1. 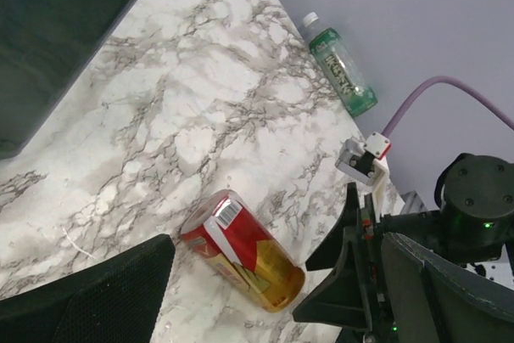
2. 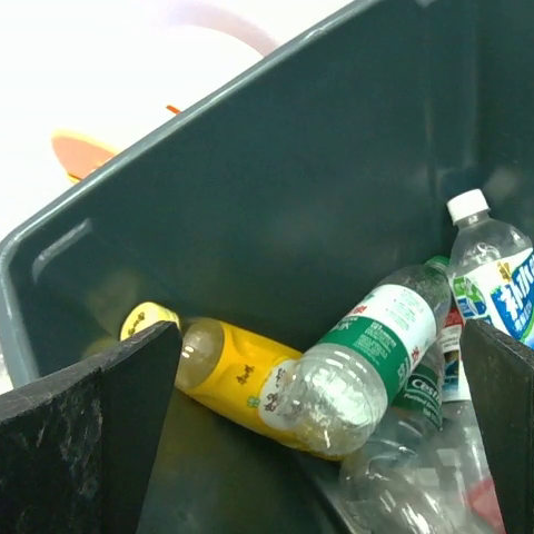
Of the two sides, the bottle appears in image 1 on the right.
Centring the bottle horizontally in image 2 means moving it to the left.
